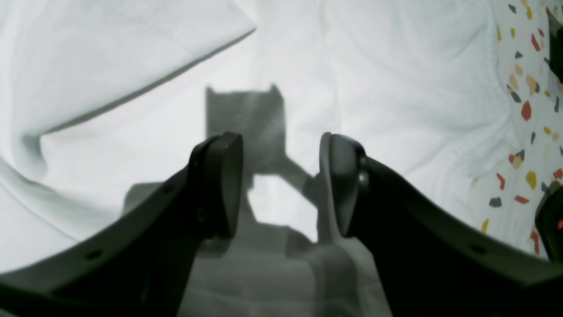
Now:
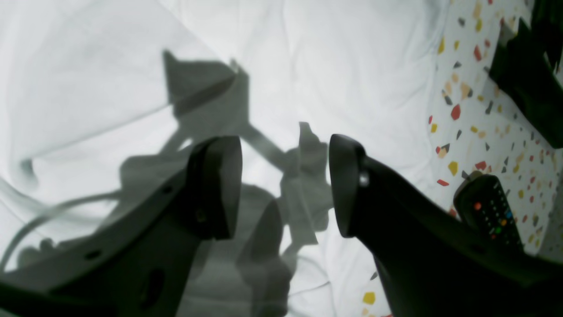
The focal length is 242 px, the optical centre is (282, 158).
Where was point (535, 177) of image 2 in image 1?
out of view
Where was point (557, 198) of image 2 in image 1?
out of view
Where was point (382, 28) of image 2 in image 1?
out of view
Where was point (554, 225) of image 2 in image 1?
out of view
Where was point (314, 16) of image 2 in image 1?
out of view
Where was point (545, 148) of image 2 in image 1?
out of view
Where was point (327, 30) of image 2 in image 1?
out of view
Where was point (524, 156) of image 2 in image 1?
out of view
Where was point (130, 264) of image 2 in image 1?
on the gripper
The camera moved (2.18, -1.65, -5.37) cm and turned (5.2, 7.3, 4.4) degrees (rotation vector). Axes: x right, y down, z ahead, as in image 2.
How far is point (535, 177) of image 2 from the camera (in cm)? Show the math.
Match in image 1: out of view, so can't triangulate
Depth ≈ 29.2 cm
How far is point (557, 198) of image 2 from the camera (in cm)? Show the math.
Match in image 1: out of view, so can't triangulate
Depth ≈ 33.6 cm
